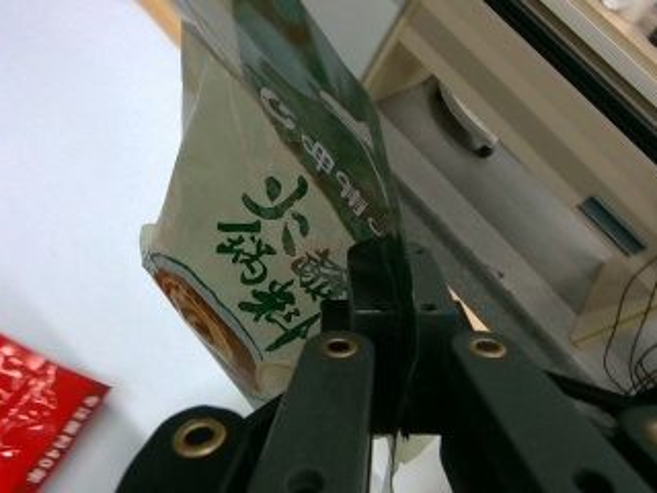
<question>The pouch at [261, 247] is how far from the camera (centimeters)?</question>
<answer>around 16 cm</answer>
<question>Pixel [79, 208] and the pouch at [261, 247]: distance (centimeters)?</question>
<answer>around 29 cm</answer>
<question>If you measured from the camera, would pixel [407, 413] or pixel [89, 163] be closer?</question>
<answer>pixel [407, 413]</answer>
